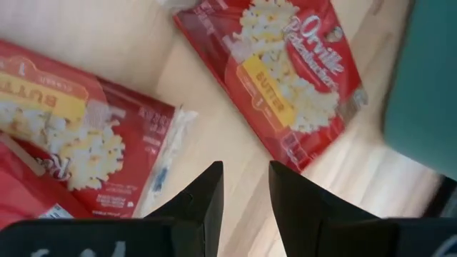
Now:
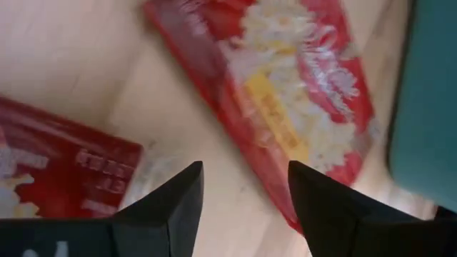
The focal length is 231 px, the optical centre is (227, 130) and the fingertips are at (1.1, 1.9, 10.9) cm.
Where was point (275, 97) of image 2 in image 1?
[266, 74]
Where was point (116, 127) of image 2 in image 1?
[159, 95]
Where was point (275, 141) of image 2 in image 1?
[267, 106]
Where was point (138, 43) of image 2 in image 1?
[171, 40]
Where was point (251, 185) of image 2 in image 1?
[252, 138]
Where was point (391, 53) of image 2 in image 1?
[391, 30]
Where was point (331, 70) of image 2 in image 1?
[317, 51]
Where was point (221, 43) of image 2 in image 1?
[225, 38]
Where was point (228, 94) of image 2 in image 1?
[231, 73]
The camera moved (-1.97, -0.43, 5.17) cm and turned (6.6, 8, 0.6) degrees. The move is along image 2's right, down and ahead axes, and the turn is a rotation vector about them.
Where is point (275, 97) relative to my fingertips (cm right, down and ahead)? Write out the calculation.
Match in image 1: (266, 74)
Lens distortion: small
Without the rotation = (266, 74) rotated by (-6.6, -8, -0.6) degrees = (232, 102)
Disparity in x = 232 - 275 = -43 px
Pixels from centre = 232 - 227 = 5 px
Depth = (focal length * move right - pixels from centre * move ahead) / disparity = (231 * (-1.97) - 5 * 5.17) / (-43) = (-455.07 - 25.85) / (-43) = -480.92 / (-43) = 11.2 cm
Right of the camera = (x - centre x) * depth / focal length = (275 - 227) * 11.2 / 231 = 2.3 cm
Down from the camera = (y - centre y) * depth / focal length = (97 - 130) * 11.2 / 231 = -1.6 cm
Offset = (right, down, depth) - fingertips = (2.3, -1.6, 11.2) - (1.1, 1.9, 10.9) = (1.2, -3.5, 0.3) cm
Would closing now pinch that exact spot? no
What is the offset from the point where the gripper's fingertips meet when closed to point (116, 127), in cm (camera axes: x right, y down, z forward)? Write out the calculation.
Match in image 1: (159, 95)
Lens distortion: small
Without the rotation = (159, 95) rotated by (-6.6, -8, -0.6) degrees = (123, 122)
Disparity in x = 123 - 116 = 7 px, too small to triangulate
Estimated depth ≈ 9.2 cm
Right of the camera = (x - centre x) * depth / focal length = (116 - 227) * 9.2 / 231 = -4.4 cm
Down from the camera = (y - centre y) * depth / focal length = (127 - 130) * 9.2 / 231 = -0.1 cm
Offset = (right, down, depth) - fingertips = (-4.4, -0.1, 9.2) - (1.1, 1.9, 10.9) = (-5.5, -2.0, -1.7) cm
Would closing now pinch that exact spot? no
